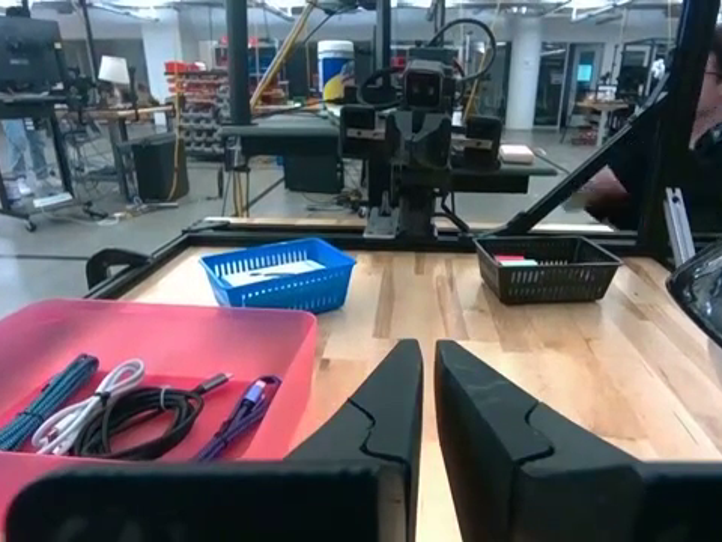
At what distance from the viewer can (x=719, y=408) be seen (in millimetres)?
414

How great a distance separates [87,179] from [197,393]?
3.909m

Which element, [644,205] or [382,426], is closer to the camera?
[382,426]

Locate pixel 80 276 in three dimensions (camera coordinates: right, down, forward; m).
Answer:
(-1.403, 0.026, 2.492)

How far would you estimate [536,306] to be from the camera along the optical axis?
597mm

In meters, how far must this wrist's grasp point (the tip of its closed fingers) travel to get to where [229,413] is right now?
0.345

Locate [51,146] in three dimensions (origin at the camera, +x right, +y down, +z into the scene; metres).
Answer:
(-2.180, -0.878, 3.522)

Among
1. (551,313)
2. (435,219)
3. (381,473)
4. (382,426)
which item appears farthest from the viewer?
(435,219)

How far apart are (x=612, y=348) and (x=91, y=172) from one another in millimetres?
4089

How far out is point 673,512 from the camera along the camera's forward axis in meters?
0.034

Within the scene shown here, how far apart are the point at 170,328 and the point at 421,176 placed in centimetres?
44.4

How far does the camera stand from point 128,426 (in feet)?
1.268

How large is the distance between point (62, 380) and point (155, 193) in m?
3.584

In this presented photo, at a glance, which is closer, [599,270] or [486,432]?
[486,432]

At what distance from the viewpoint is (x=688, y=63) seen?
0.676 meters

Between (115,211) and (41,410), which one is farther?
(115,211)

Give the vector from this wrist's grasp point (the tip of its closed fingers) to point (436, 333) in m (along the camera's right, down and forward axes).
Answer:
(0.070, 0.050, 0.433)

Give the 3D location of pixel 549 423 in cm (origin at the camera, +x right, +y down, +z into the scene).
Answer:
(2.6, 2.1, 6.6)

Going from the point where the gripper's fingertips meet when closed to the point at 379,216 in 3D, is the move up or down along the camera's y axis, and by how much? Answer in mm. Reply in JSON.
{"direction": "up", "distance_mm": 115}

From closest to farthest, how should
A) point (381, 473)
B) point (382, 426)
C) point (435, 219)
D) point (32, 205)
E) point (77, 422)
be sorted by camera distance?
point (381, 473) < point (382, 426) < point (77, 422) < point (435, 219) < point (32, 205)

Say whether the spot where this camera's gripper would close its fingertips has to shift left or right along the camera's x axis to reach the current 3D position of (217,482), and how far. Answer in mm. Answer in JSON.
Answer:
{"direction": "left", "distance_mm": 25}

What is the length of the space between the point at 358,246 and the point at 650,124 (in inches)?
19.50

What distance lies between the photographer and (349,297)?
2.085ft

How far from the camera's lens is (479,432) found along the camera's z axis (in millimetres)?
70

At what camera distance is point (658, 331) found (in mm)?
537

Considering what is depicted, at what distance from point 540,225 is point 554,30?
3471 mm

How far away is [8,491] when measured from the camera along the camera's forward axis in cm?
28.9
